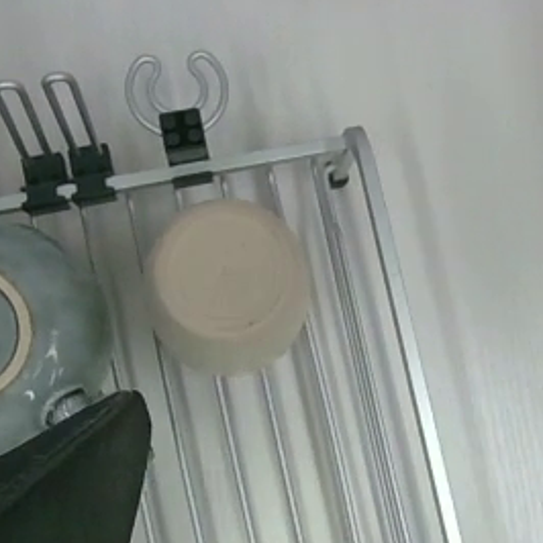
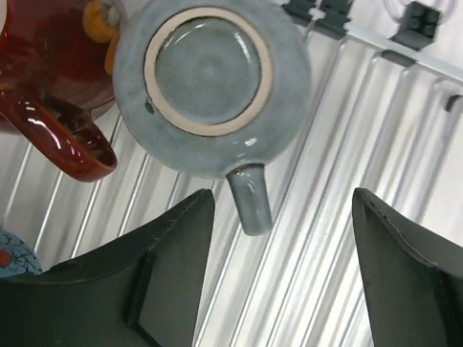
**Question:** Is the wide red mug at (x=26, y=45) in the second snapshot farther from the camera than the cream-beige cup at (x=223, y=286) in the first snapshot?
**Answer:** no

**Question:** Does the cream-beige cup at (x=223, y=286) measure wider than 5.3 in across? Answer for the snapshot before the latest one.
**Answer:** no

